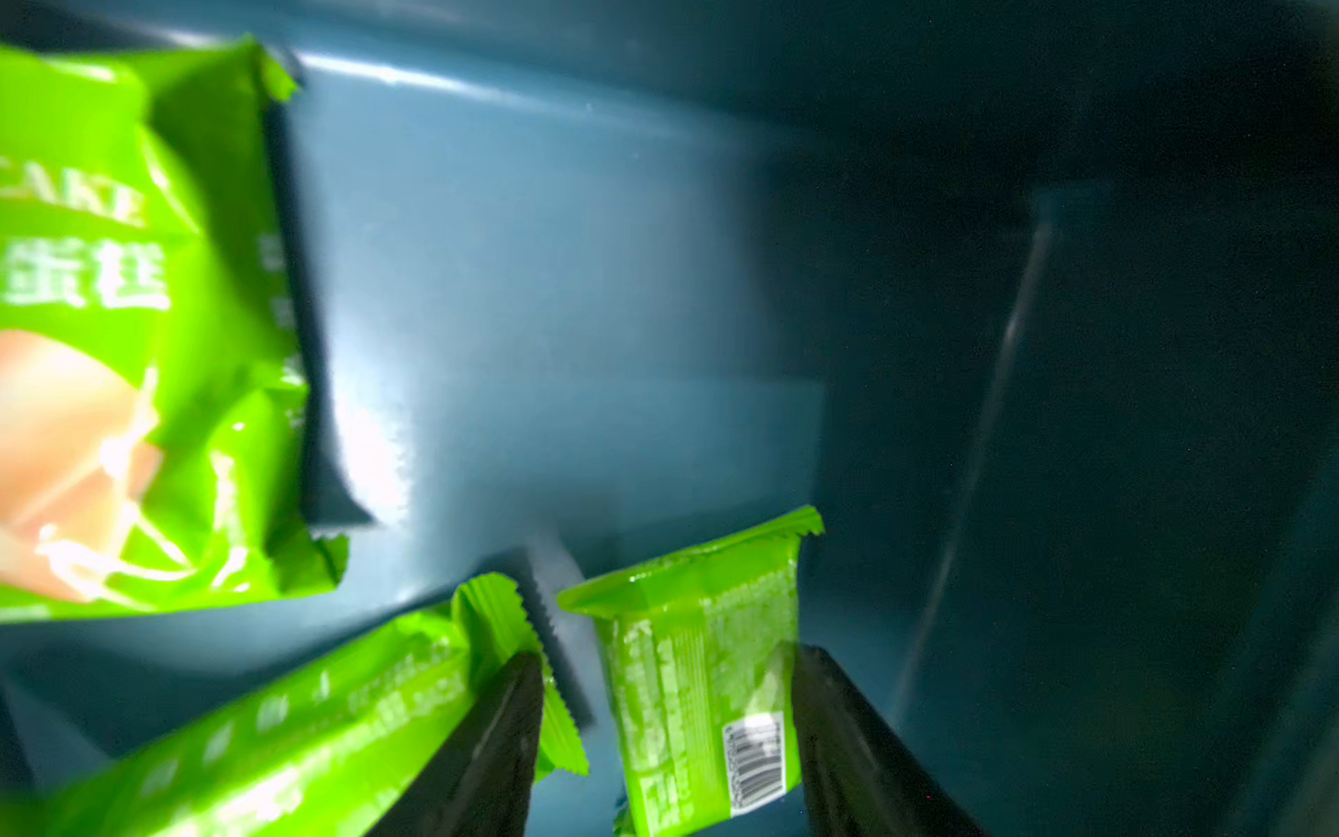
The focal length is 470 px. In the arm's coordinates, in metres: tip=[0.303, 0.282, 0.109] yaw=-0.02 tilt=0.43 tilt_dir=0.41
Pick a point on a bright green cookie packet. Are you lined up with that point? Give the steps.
Bright green cookie packet: at (304, 757)
Spot straight below the gripper: (666, 679)
Gap right in the image ~ -0.061 m
Gap up in the image ~ 0.004 m
Image right, in the arm's axes = (cos(yaw), sin(yaw)) = (cos(-0.02), sin(-0.02)) = (1.000, -0.020)
Image up, in the arm's axes = (-sin(yaw), cos(yaw)) = (0.020, 1.000)
Move = gap right * image right + gap up * image up = -0.061 * (1.000, -0.020) + 0.004 * (0.020, 1.000) = (-0.061, 0.005) m
Goal = tip + move = (0.303, 0.282) + (-0.061, 0.005) = (0.242, 0.287) m
Length of the move = sqrt((-0.061)**2 + 0.005**2) = 0.061 m
Lined up (within 0.02 m)? 0.061 >= 0.02, so no
